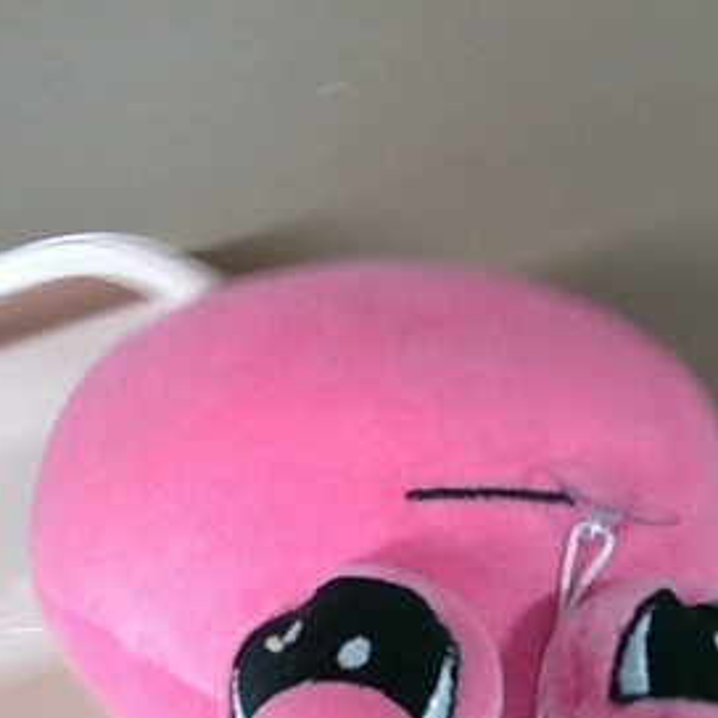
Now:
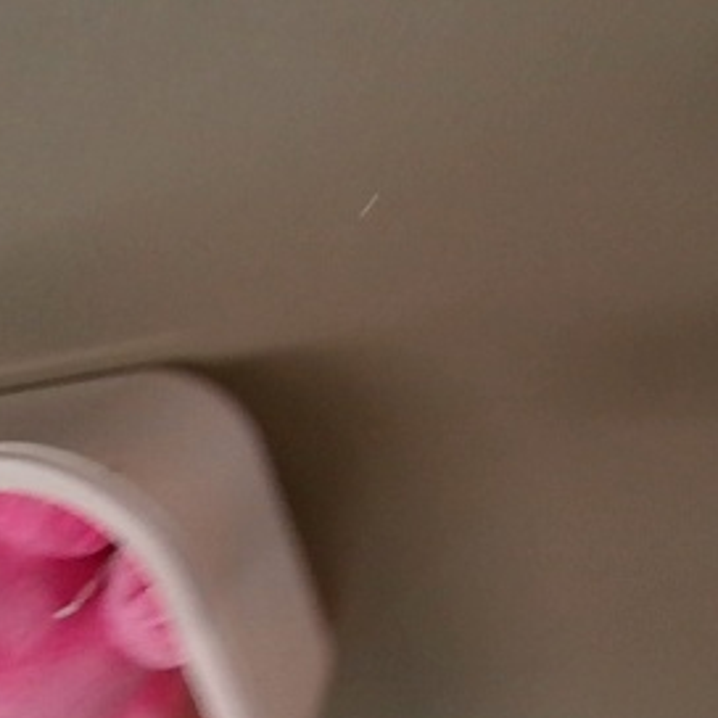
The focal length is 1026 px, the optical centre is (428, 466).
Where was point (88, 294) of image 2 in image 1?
[70, 205]
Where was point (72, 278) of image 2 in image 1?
[54, 191]
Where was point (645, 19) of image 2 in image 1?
out of view
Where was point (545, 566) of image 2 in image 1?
hidden
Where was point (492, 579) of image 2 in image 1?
hidden
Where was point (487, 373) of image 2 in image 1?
[435, 234]
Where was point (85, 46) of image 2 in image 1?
out of view
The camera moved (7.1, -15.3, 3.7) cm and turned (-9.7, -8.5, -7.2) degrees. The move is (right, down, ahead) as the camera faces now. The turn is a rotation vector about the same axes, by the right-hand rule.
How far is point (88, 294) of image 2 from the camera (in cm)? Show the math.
In image 1: (70, 205)
Lens distortion: small
Corrected for the turn = (70, 205) rotated by (9.7, 8.5, 7.2) degrees = (264, -11)
Parallax in y = -11 - 294 = -305 px
Pixels from centre = -11 - 466 = -477 px
Depth = (focal length * move down - pixels from centre * move ahead) / parallax = (1026 * (-15.3) - (-477) * 3.7) / (-305) = (-15697.8 - (-1764.9)) / (-305) = -13932.9 / (-305) = 45.7 cm
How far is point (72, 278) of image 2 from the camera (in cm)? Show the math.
In image 1: (54, 191)
Lens distortion: small
Corrected for the turn = (54, 191) rotated by (9.7, 8.5, 7.2) degrees = (249, -28)
Parallax in y = -28 - 278 = -306 px
Pixels from centre = -28 - 466 = -494 px
Depth = (focal length * move down - pixels from centre * move ahead) / parallax = (1026 * (-15.3) - (-494) * 3.7) / (-306) = (-15697.8 - (-1827.8)) / (-306) = -13870 / (-306) = 45.3 cm
